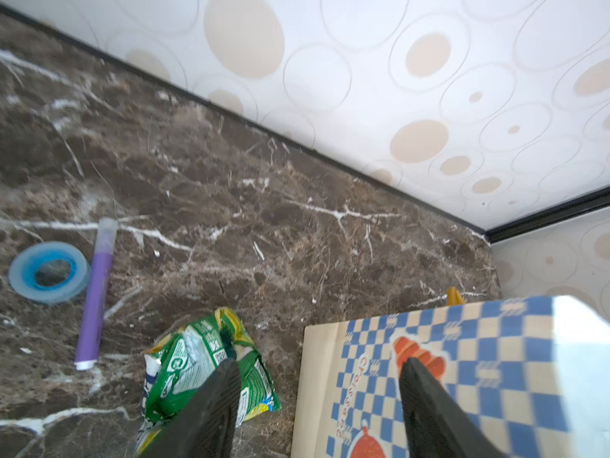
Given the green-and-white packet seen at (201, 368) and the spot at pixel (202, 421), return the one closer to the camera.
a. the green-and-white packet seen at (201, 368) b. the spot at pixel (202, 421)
b
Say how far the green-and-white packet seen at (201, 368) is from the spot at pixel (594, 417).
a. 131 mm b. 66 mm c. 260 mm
c
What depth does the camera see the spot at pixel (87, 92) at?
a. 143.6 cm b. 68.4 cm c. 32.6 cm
c
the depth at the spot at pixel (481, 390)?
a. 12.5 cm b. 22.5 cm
a
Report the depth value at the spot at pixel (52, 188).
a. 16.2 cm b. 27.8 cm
b
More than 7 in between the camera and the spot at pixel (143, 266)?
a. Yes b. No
a
